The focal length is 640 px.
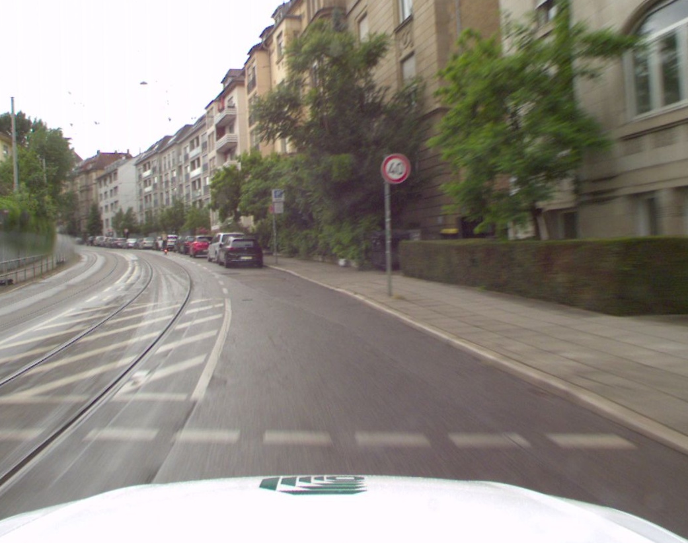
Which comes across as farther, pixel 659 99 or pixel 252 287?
pixel 252 287

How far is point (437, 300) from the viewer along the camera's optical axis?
13.4m

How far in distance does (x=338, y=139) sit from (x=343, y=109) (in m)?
1.38

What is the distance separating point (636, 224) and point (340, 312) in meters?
6.17

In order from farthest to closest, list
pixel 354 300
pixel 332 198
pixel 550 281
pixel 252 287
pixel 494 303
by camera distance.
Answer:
1. pixel 332 198
2. pixel 252 287
3. pixel 354 300
4. pixel 494 303
5. pixel 550 281

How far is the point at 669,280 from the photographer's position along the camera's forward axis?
9.48 meters

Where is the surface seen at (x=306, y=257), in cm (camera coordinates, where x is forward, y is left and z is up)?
(3151, 193, 72)

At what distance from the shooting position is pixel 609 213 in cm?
1357

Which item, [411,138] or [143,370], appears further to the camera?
[411,138]

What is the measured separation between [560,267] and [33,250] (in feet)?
137

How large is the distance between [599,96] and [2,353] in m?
12.4

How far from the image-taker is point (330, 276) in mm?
23657

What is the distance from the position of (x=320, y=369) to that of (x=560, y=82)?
9.06 metres

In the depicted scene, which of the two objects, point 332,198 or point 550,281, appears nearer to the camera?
point 550,281

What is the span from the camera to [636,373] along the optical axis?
6475 millimetres

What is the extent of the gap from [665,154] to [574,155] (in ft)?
5.89

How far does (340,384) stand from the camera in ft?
22.1

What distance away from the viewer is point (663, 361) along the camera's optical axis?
273 inches

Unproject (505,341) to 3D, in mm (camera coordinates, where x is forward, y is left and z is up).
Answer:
(8517, -2048, -878)

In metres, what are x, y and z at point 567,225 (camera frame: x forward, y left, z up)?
(17.54, -5.91, 1.25)

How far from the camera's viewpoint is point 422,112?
26075 mm

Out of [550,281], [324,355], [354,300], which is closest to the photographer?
[324,355]

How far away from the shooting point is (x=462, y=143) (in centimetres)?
1601
